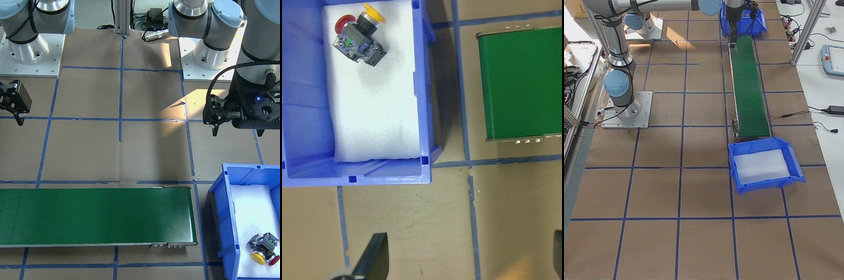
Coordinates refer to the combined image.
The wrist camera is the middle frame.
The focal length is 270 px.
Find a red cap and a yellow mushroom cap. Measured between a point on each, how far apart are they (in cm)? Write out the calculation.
Red cap: at (344, 22), depth: about 41.0 cm
Yellow mushroom cap: at (375, 12), depth: about 37.7 cm
Gap across the image: about 5.5 cm
Depth gap = 41.0 - 37.7 = 3.3 cm
Straight-line distance = sqrt(gap across the image^2 + depth gap^2) = sqrt(5.5^2 + 3.3^2) = 6.4 cm
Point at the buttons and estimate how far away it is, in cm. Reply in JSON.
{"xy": [359, 44], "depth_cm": 38.2}
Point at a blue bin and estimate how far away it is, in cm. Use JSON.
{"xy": [295, 104], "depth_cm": 37.4}
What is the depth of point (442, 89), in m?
0.47
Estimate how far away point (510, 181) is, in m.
0.47
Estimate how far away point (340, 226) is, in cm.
50.4
